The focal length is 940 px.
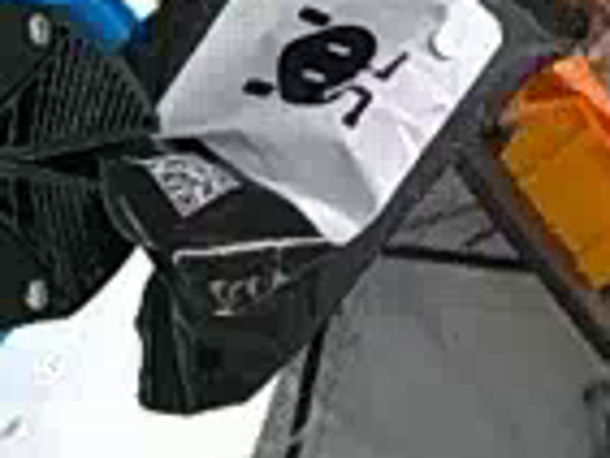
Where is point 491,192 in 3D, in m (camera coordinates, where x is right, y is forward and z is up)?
(0.264, 1.302, 0.052)

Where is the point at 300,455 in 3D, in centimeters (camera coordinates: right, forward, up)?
(0.0, 196.3, -45.6)

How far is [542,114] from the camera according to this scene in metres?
1.298

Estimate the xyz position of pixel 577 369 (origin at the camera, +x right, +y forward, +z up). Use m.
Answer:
(1.019, 3.441, -0.525)

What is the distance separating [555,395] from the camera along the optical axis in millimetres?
3168

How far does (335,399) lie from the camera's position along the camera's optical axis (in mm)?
2181

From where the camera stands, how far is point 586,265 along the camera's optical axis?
4.679ft

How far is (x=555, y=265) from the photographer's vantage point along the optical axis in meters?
1.360

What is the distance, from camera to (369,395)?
7.533 feet

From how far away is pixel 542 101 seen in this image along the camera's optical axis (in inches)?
52.63

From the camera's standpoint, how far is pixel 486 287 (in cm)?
317.2

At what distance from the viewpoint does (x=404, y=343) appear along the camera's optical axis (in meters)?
2.552
